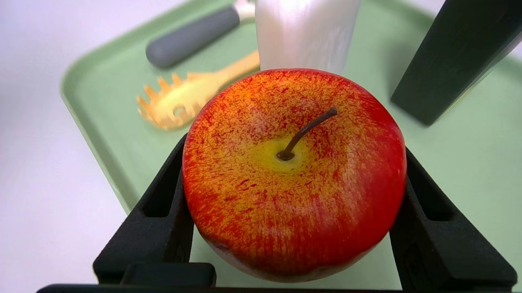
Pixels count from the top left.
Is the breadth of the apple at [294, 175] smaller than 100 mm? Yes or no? Yes.
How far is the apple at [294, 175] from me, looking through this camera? Roughly 80 mm.
